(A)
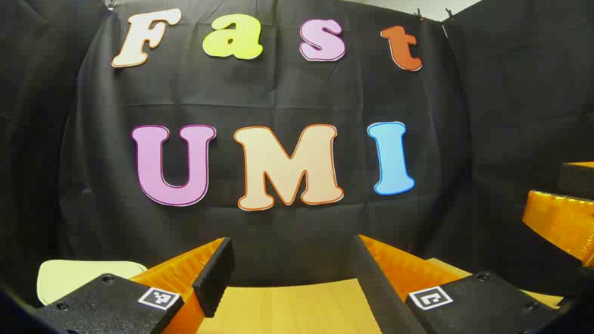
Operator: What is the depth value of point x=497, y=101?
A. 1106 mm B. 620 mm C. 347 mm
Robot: B
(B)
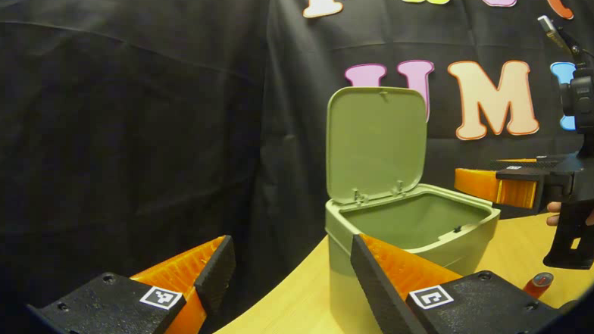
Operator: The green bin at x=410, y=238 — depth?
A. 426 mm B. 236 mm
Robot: A
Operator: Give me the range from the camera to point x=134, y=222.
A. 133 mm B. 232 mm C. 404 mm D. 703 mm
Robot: C
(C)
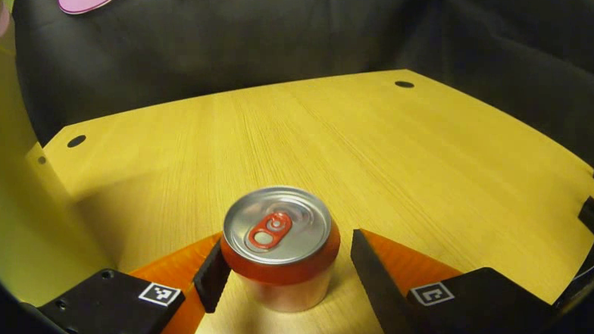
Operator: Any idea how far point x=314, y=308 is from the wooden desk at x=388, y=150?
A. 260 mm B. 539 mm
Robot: A
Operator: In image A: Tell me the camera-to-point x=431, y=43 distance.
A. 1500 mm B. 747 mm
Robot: B
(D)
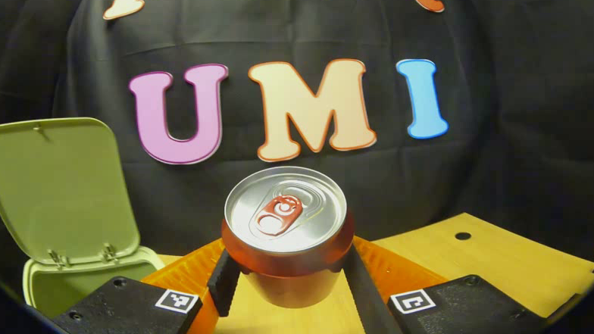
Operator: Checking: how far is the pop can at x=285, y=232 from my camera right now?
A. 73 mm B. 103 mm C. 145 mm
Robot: B
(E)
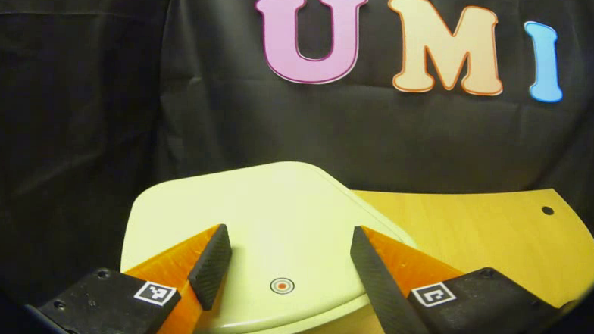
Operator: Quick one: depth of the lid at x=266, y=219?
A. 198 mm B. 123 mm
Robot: A
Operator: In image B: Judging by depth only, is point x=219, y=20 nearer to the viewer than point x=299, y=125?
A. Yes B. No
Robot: A
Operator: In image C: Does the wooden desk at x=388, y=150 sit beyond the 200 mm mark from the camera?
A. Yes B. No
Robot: A
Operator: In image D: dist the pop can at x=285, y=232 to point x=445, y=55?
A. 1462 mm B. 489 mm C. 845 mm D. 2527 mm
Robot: C
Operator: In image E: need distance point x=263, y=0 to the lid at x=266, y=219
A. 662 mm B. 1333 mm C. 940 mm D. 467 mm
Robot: A
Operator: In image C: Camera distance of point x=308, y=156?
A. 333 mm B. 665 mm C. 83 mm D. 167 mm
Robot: A
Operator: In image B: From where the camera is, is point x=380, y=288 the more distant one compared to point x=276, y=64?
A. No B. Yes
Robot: A
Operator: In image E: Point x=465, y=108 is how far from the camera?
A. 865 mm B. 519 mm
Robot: B
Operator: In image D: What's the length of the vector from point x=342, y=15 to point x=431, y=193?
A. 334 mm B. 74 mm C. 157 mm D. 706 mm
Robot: D
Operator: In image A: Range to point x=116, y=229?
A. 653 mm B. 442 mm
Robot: A
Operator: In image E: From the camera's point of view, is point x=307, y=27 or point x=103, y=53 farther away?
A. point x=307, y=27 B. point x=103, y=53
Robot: A
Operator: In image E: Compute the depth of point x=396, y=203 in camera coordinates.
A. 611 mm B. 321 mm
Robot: A
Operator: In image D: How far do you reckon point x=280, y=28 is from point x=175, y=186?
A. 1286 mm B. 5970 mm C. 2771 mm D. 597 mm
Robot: D
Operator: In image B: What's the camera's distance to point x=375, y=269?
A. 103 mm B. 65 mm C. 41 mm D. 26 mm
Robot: A
